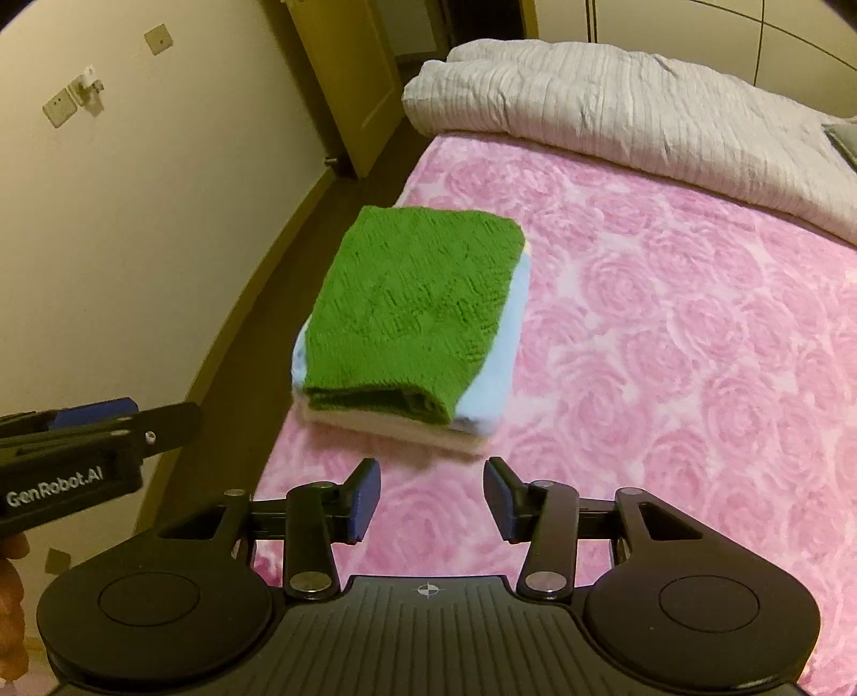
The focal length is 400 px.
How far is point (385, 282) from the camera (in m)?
0.429
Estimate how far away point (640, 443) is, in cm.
42.5
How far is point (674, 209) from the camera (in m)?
0.597
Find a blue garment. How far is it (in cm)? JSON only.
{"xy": [480, 405], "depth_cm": 39.0}
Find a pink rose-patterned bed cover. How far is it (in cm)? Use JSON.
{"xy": [685, 363], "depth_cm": 46.6}
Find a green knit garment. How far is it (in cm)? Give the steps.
Location: (412, 298)
Edge pixels: (322, 286), (493, 340)
Size in pixels = sqrt((493 - 322)^2 + (340 - 286)^2) = 179 px
True size: about 19.9 cm
Distance from the camera = focal length * true size / size in pixels = 400 * 19.9 / 179 = 44.5 cm
